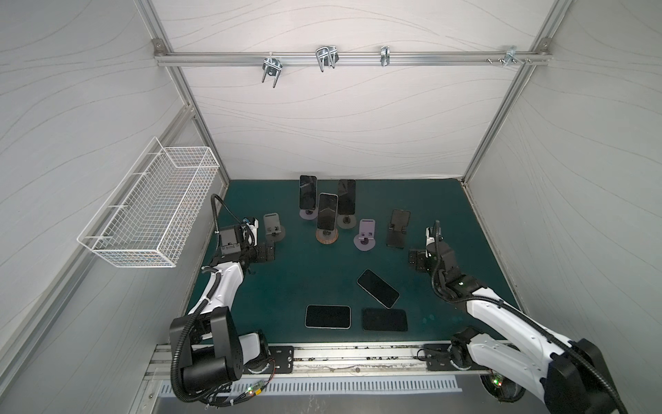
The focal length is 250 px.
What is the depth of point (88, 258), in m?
0.541
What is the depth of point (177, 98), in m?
0.904
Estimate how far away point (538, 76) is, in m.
0.857
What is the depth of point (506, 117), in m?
0.995
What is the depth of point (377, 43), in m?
0.816
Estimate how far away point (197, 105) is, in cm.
96.8
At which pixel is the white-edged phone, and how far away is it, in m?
(322, 316), 0.825 m
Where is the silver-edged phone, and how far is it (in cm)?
(384, 293), 89.4 cm
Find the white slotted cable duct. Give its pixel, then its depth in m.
(264, 387), 0.702 m
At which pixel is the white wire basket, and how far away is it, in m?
(150, 216), 0.703 m
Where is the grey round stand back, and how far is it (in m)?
(345, 222), 1.096 m
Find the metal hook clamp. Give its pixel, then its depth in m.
(328, 56), 0.794 m
